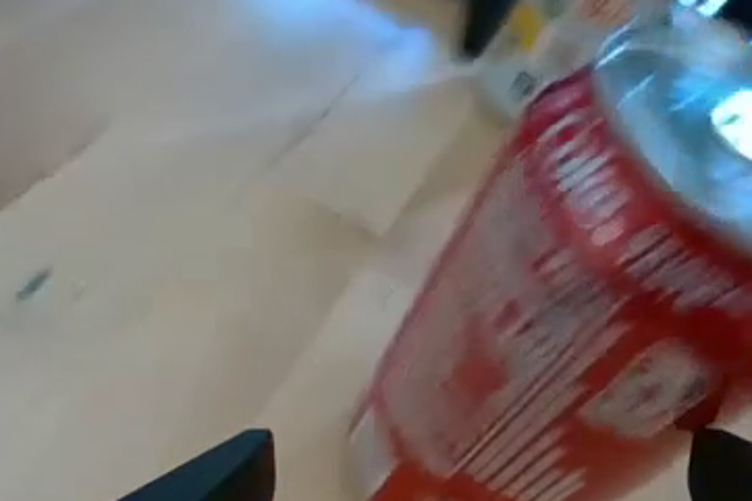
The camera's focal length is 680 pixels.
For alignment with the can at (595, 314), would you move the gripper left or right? Right
